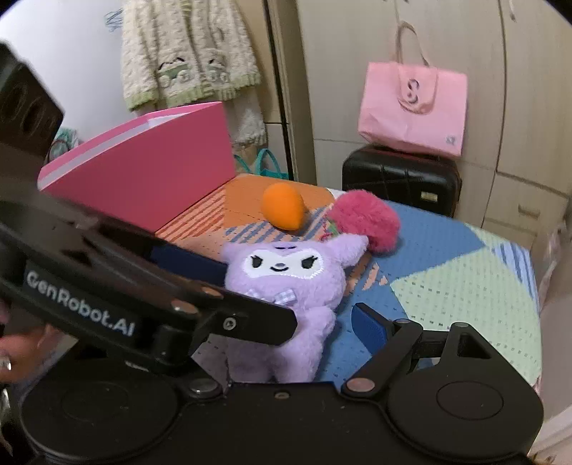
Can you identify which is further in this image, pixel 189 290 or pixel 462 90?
pixel 462 90

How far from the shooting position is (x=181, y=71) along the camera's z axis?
0.77m

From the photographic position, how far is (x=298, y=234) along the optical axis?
0.24 metres

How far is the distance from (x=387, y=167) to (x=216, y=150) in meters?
0.54

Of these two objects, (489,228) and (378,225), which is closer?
(378,225)

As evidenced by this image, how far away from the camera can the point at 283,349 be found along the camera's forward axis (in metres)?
0.12

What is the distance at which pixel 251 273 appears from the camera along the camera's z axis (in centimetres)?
15.7

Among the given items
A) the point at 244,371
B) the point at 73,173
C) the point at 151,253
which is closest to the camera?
the point at 244,371

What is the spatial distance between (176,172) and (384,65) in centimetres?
73.2

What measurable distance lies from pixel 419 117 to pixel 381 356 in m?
0.76

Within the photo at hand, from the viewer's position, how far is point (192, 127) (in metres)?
0.28

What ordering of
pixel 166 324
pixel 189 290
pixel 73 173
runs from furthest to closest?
pixel 73 173 > pixel 189 290 > pixel 166 324

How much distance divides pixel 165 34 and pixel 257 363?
1080 millimetres

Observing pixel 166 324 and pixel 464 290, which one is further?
pixel 464 290

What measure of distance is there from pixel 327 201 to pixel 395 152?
0.59 m

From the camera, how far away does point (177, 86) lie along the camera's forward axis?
793 millimetres

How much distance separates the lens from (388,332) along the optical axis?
0.314 feet

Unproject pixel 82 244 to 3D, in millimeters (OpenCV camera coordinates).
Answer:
(-61, -1, 65)

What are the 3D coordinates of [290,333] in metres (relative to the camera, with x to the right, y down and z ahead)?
(0.004, 0.040, 0.121)

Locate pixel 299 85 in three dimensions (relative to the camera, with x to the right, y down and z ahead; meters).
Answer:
(0.085, -0.741, 1.054)

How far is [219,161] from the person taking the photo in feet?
1.10

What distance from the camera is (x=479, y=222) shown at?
79.2 cm

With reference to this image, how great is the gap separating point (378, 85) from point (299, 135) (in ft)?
1.78
